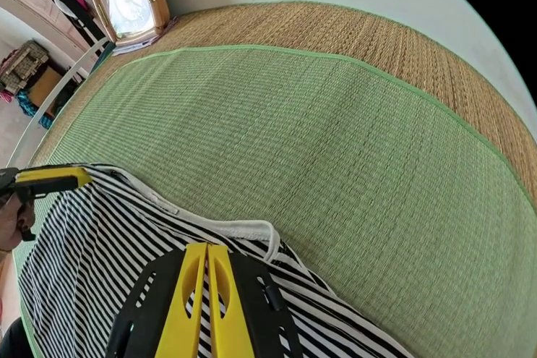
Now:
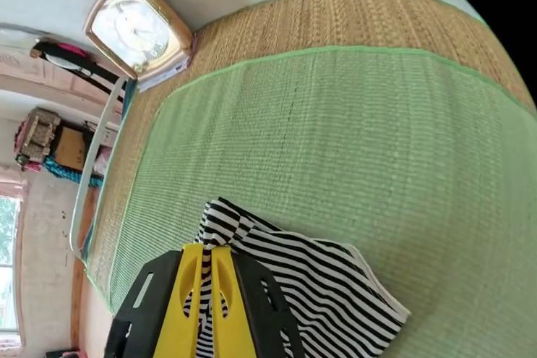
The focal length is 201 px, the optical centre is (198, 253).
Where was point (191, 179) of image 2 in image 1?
[92, 140]
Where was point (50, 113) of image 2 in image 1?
[41, 49]
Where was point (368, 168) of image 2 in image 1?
[206, 150]
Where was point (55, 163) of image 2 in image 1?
[27, 98]
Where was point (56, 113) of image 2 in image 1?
[47, 51]
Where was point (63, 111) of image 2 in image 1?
[53, 50]
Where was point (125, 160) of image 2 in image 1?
[68, 114]
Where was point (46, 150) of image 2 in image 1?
[23, 84]
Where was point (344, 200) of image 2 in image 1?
[170, 177]
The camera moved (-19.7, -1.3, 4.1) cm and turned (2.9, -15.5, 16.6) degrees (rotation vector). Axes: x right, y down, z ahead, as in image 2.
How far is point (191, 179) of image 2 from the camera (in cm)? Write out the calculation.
Same point in image 1: (92, 140)
Lens distortion: too large to triangulate
Estimated depth ≈ 46.1 cm
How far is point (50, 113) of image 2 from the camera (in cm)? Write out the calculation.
Same point in image 1: (41, 49)
Lens distortion: too large to triangulate
Estimated depth ≈ 147.3 cm
